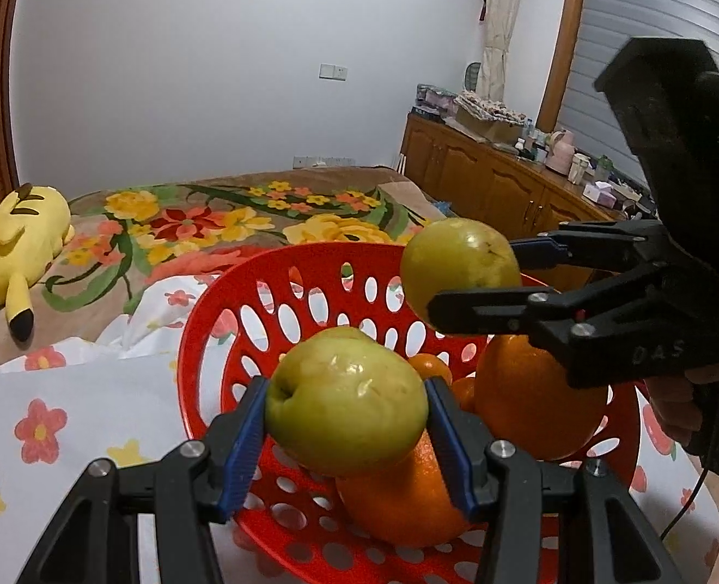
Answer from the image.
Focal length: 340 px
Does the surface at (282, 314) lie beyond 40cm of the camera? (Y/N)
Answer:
N
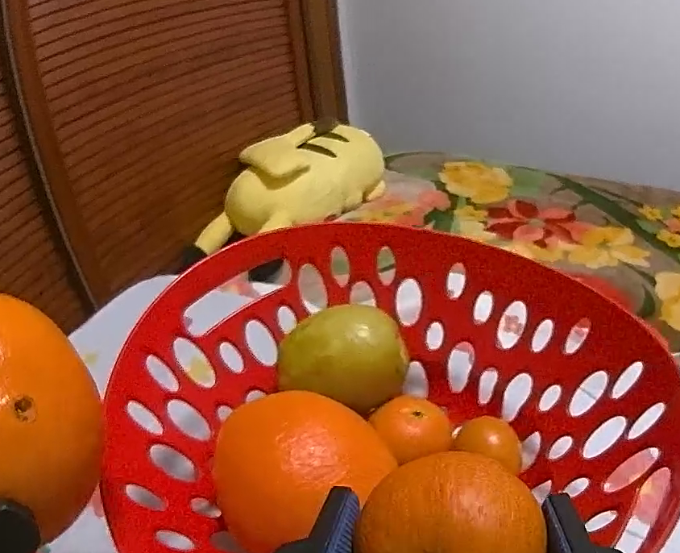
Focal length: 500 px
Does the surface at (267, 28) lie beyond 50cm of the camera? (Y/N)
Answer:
Y
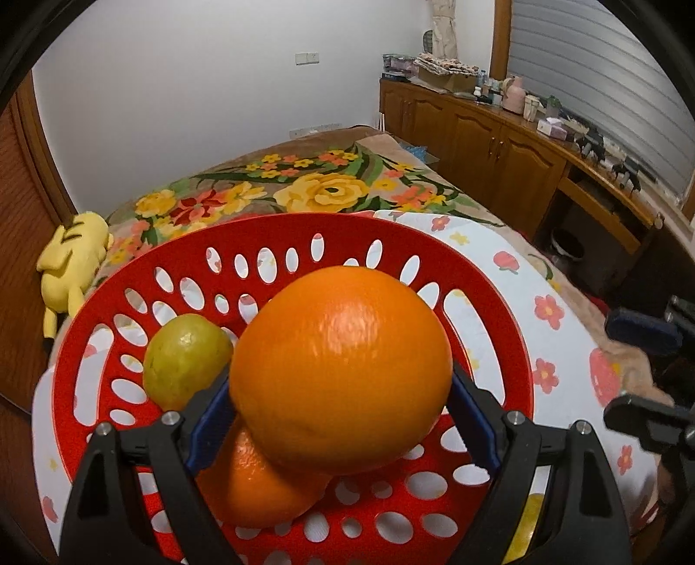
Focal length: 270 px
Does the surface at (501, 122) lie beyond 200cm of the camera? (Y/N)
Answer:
N
